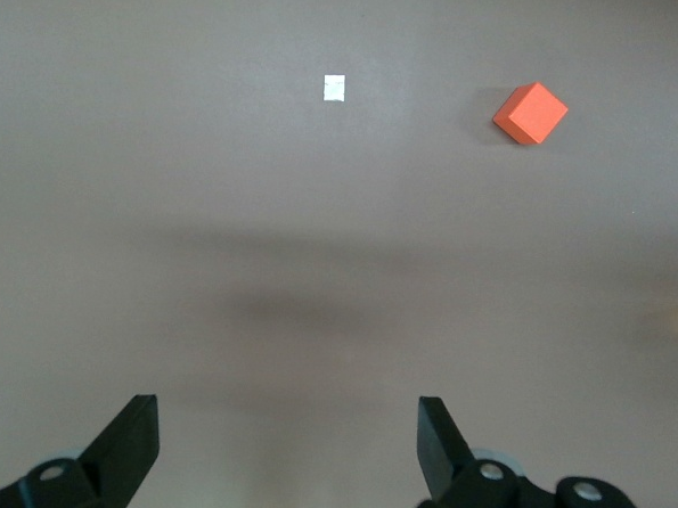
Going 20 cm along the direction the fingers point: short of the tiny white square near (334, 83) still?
Yes.
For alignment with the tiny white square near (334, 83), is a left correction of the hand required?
No.
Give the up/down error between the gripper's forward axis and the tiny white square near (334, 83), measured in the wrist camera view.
Up 21.5 cm.
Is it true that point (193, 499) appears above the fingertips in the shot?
No.
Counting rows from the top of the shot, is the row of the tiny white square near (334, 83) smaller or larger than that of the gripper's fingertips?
Smaller.
